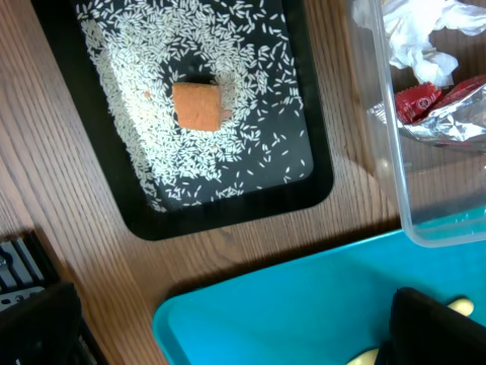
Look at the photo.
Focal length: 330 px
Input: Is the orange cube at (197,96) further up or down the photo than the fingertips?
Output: up
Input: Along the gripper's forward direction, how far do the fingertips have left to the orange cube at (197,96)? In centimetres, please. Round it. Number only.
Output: 20
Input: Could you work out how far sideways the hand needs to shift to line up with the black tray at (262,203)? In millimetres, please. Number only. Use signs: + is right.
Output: 25
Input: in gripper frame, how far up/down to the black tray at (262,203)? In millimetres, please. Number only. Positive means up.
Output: -80
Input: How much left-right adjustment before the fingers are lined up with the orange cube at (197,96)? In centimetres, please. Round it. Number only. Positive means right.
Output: -3
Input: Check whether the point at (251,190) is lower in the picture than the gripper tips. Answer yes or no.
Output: no
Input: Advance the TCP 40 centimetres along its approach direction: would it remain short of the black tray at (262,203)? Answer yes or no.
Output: no
